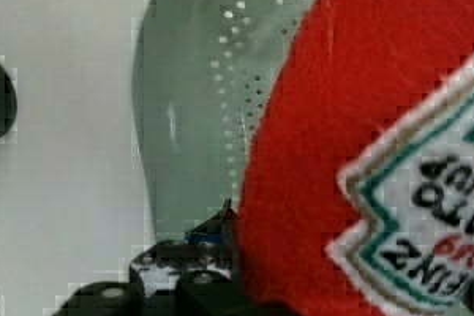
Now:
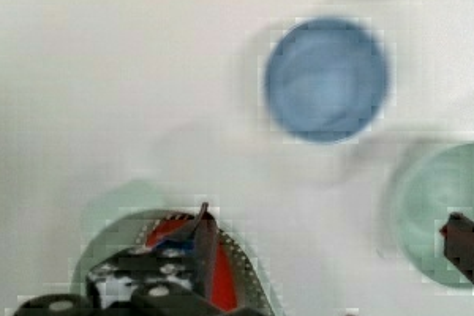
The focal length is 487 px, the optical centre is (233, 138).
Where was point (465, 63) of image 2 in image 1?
out of view
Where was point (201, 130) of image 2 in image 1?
out of view
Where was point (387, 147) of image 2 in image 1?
out of view
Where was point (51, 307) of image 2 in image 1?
on the gripper
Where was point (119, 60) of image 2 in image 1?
out of view
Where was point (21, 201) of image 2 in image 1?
out of view
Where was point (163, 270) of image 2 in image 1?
on the gripper
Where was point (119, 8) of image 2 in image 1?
out of view
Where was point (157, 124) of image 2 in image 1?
out of view
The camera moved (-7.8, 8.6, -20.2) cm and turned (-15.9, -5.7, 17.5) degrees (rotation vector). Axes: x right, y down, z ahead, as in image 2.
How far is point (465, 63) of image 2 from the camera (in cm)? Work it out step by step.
In image 1: out of view, so can't triangulate
Estimated depth ≈ 46.8 cm
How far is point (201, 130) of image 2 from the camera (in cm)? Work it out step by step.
In image 1: out of view, so can't triangulate
Estimated depth ≈ 45.2 cm
